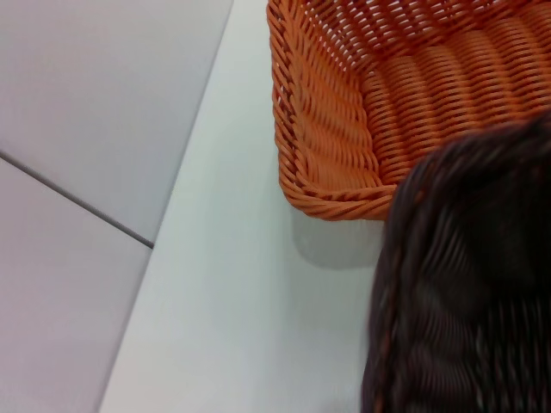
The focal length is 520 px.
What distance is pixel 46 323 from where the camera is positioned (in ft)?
1.257

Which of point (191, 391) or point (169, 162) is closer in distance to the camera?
point (191, 391)

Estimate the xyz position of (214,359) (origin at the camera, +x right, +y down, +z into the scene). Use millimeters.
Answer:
(-40, 109, 382)

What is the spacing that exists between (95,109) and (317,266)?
225 millimetres

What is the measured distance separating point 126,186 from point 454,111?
0.275 m

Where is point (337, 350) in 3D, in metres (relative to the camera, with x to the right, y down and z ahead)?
(0.044, 0.092, 0.341)

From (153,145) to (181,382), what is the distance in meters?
0.219

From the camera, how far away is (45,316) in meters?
0.382

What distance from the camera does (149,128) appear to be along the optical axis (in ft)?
1.604

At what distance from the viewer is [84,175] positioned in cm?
42.4

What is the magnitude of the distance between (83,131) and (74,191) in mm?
50

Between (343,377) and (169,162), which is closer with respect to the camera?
(343,377)

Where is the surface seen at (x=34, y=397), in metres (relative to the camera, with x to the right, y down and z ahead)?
(-0.165, 0.133, 0.373)

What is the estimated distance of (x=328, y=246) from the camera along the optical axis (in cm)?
38.2

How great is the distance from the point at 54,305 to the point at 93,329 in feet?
0.138

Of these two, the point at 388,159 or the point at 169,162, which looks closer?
the point at 388,159

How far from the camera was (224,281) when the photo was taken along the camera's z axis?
41.1 cm

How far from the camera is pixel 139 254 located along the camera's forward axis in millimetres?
464

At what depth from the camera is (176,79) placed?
1.713ft

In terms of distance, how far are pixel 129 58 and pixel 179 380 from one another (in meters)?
0.279

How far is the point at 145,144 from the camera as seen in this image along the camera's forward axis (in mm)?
484
